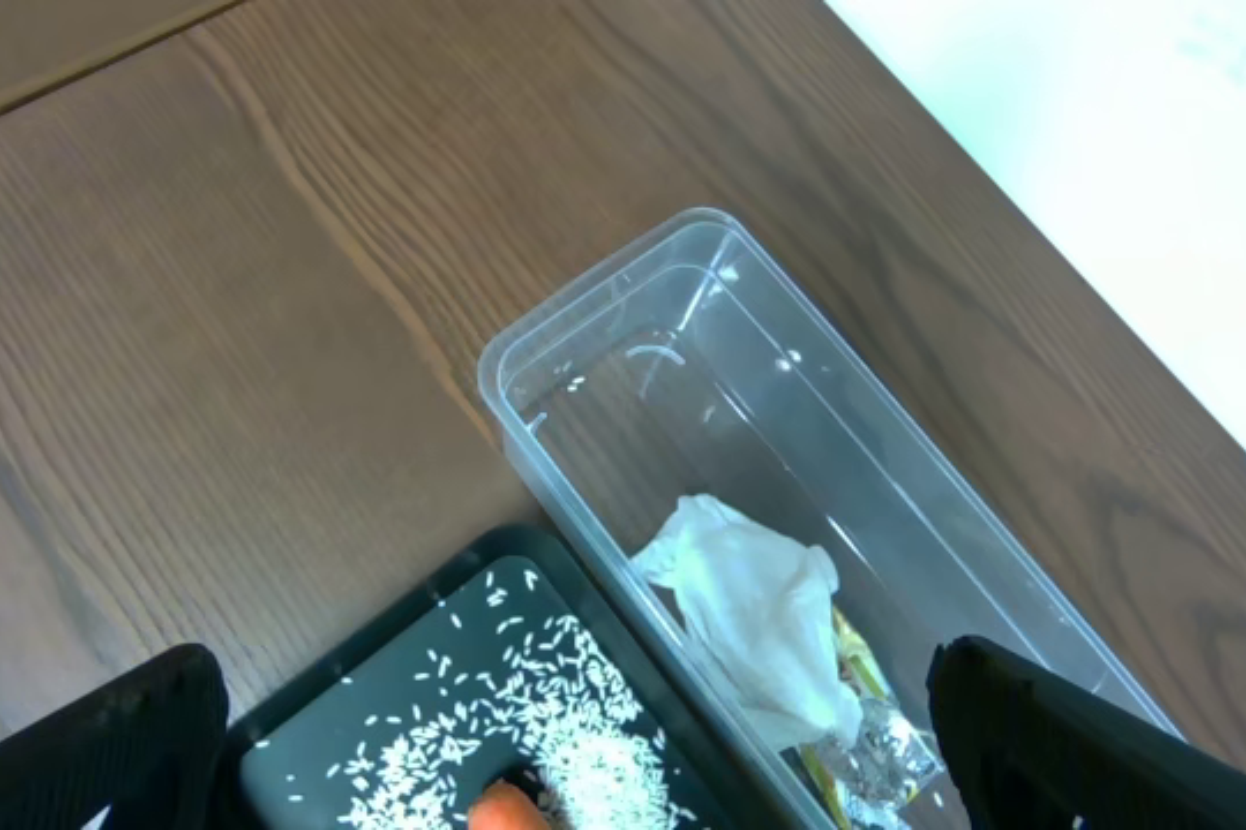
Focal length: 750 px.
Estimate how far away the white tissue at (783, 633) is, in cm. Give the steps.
True size ≈ 12.9 cm
Opposite edges: (679, 502), (858, 727)
Apparent size = √((858 − 679)² + (727 − 502)²) = 288 px
Depth = focal length × true size / apparent size = 750 × 12.9 / 288 = 33.6 cm
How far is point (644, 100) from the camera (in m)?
0.457
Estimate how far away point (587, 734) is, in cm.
34.6
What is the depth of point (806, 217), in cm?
44.9
